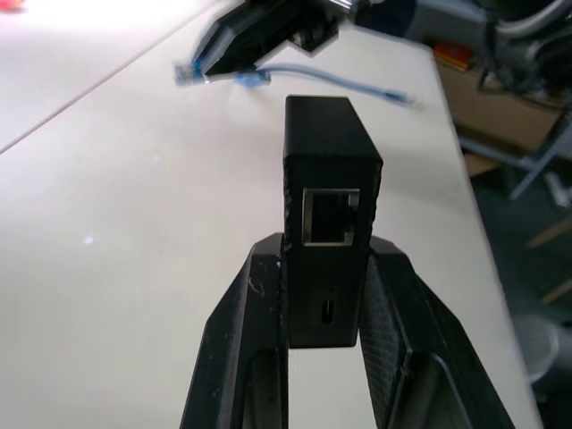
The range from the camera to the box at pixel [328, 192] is 78 millimeters.
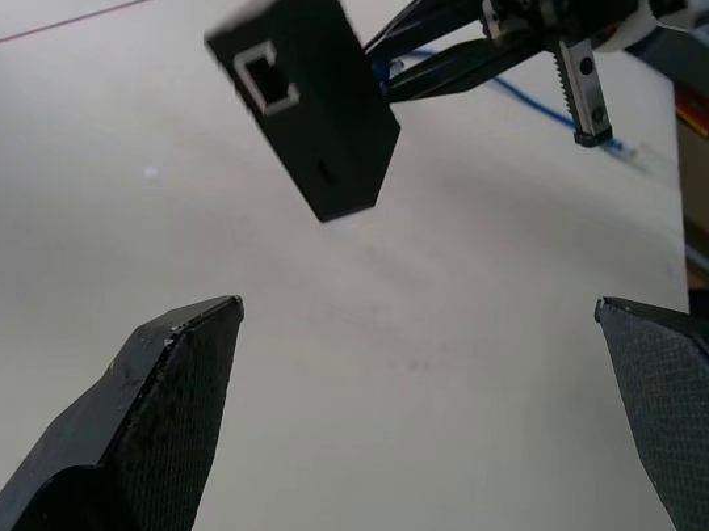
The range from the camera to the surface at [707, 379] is 66 millimeters.
